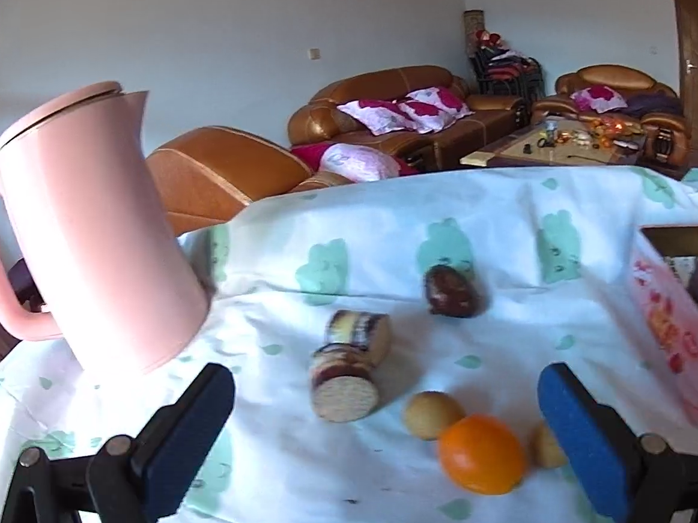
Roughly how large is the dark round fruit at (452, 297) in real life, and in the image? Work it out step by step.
True size ≈ 3.6 cm
Opposite edges: (452, 266), (452, 317)
Size in pixels = 317 - 266 = 51 px
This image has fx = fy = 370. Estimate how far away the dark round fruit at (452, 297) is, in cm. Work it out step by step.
Depth = focal length · true size / size in pixels = 370 · 3.6 / 51 = 26.1 cm
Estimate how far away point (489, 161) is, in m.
1.575
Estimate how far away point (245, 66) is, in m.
2.082
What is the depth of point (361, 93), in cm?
257.3
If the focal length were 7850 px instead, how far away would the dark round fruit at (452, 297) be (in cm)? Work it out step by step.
Depth = focal length · true size / size in pixels = 7850 · 3.6 / 51 = 554.1 cm
